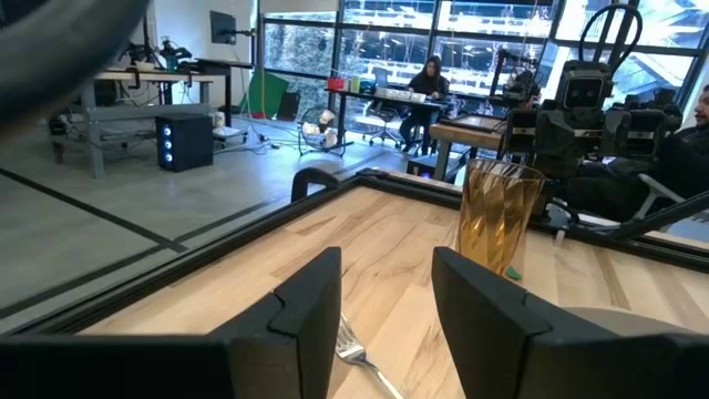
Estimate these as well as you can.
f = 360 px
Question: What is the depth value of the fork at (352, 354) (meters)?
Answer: Roughly 0.327m.

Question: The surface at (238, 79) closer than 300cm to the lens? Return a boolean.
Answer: false

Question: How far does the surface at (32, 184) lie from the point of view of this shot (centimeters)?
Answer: Depth: 280.9cm.

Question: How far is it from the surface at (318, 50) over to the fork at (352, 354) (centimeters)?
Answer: Best guess: 488.5cm.

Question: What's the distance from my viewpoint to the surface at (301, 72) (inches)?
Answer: Roughly 190.8in from the viewpoint.

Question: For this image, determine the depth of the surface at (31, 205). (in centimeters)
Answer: Estimated at 247.5cm.

